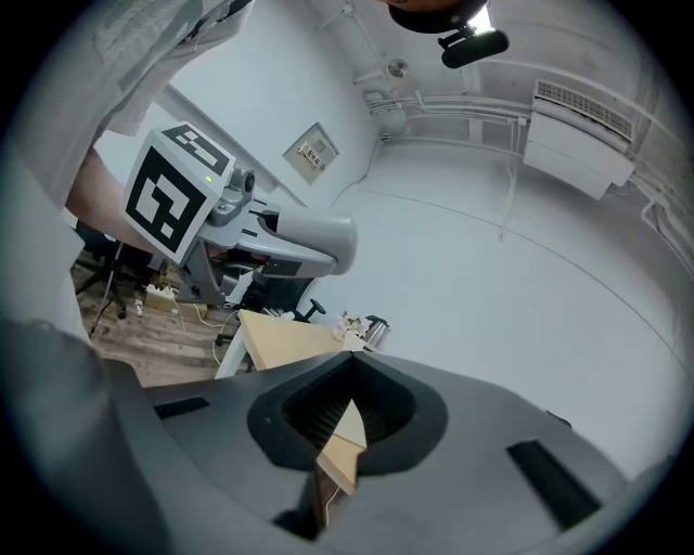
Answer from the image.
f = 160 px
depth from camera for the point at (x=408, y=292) Approx. 1.21 m
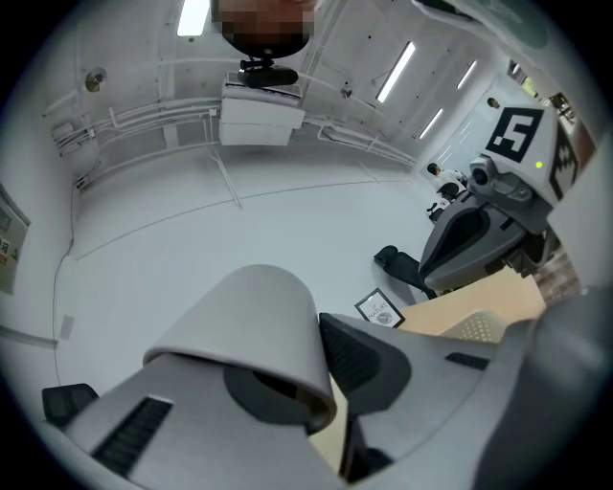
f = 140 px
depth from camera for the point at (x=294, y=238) Approx. 1.15 m
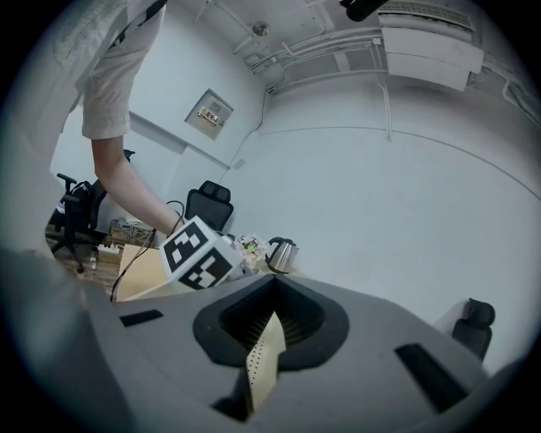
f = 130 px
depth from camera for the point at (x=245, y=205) Approx. 1.42 m
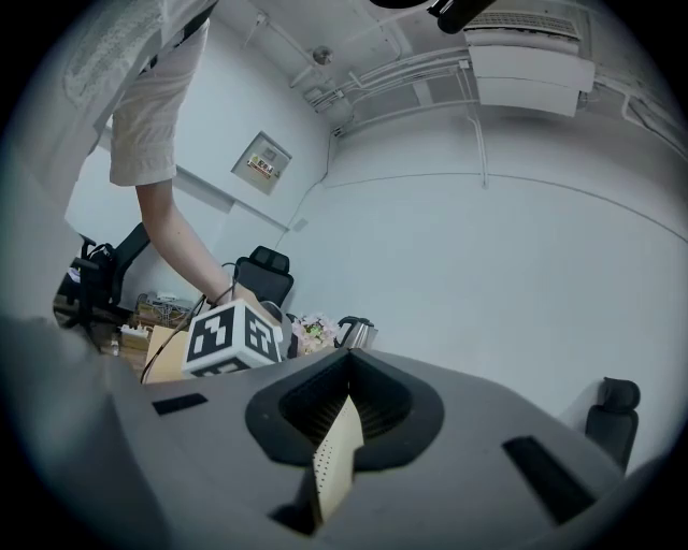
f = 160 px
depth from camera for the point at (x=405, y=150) Approx. 1.21 m
